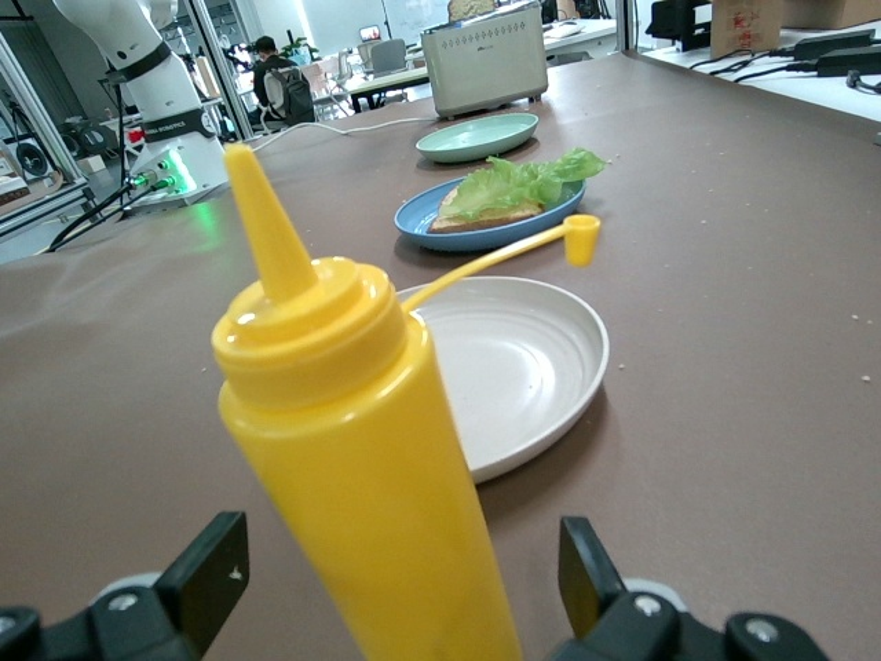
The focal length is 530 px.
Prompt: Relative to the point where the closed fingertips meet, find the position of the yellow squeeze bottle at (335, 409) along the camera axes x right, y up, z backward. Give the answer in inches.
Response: (-0.3, 1.8, 2.6)

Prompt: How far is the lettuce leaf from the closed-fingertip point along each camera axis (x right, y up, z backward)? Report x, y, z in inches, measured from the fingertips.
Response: (2.8, 8.1, -14.3)

